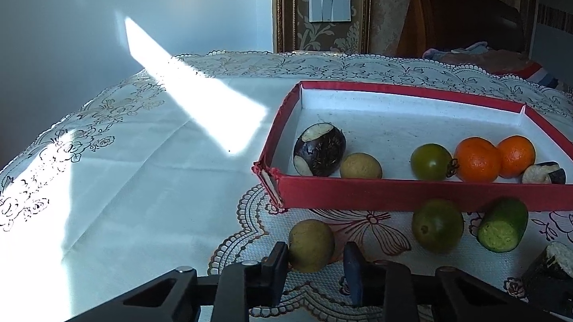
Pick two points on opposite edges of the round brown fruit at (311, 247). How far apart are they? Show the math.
Real size ≈ 2.9 cm
Edge pixels: (309, 219), (314, 272)
Size in the image = sqrt((314 - 309)^2 + (272 - 219)^2) = 53 px
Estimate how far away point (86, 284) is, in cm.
13.8
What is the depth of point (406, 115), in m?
0.343
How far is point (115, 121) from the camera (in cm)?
33.4
